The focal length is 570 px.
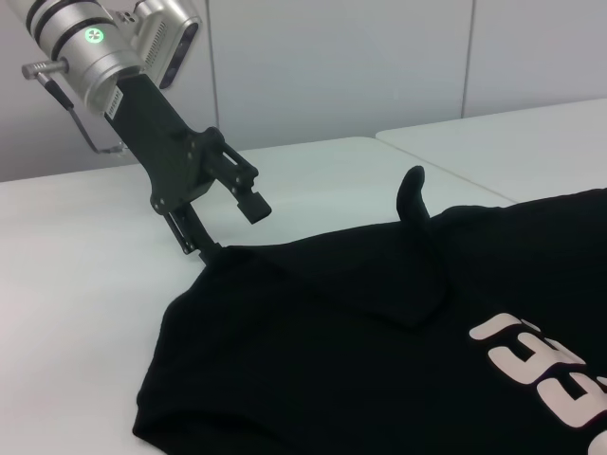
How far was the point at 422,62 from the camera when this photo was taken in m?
0.889

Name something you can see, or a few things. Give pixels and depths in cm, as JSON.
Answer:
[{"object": "shirt", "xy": [331, 322], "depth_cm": 40.3}]

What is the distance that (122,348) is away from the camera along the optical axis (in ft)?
1.258

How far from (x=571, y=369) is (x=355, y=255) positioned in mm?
193

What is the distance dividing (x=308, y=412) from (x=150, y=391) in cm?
9.3

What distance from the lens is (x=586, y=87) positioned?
39.94 inches

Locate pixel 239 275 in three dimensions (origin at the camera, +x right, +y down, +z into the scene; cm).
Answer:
(-5.6, 3.7, 45.8)

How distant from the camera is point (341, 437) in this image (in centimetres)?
30.4

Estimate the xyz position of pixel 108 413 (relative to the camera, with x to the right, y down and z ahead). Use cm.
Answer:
(-11.3, 10.5, 32.8)

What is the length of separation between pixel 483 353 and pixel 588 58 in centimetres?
80.8

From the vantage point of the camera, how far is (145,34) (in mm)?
473

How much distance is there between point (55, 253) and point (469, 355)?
1.177 feet

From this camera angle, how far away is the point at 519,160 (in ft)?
2.399

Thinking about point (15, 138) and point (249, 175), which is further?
point (15, 138)

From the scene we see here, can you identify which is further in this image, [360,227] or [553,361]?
[360,227]

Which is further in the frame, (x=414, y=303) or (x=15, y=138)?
(x=15, y=138)

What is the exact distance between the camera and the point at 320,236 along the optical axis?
522 millimetres

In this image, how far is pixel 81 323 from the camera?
1.343ft
